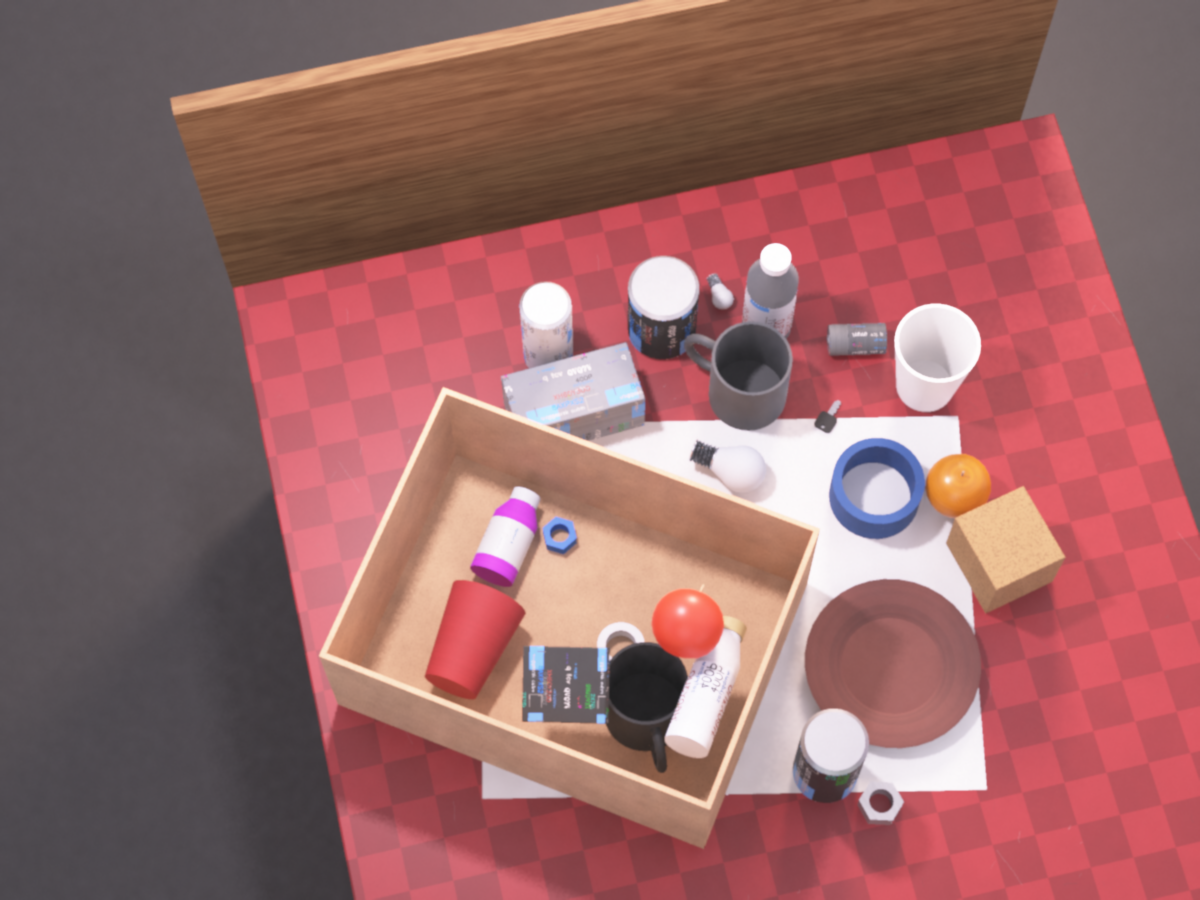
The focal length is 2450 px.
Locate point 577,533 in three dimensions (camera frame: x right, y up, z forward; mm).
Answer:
(-24, -87, 2564)

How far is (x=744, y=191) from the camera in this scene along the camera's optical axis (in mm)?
2713

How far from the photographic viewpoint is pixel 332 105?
2.526m

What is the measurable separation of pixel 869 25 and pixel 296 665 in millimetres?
1245

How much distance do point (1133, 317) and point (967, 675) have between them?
3.854ft

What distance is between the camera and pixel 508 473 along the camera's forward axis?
8.481 ft

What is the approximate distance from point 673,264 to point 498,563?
362mm

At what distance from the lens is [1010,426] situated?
260.8 cm

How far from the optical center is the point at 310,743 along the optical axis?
10.816 feet

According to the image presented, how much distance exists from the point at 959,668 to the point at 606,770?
1.367 ft

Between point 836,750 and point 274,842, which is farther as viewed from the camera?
point 274,842

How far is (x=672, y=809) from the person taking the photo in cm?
234.4

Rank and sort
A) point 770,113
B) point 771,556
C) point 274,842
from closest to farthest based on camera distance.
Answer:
1. point 771,556
2. point 770,113
3. point 274,842

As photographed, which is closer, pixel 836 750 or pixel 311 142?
pixel 836 750

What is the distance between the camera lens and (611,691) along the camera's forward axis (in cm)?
249.7

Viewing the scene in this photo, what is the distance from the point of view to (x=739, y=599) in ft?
8.321

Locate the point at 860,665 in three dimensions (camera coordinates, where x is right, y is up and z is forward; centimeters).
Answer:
(26.6, -22.0, 250.8)
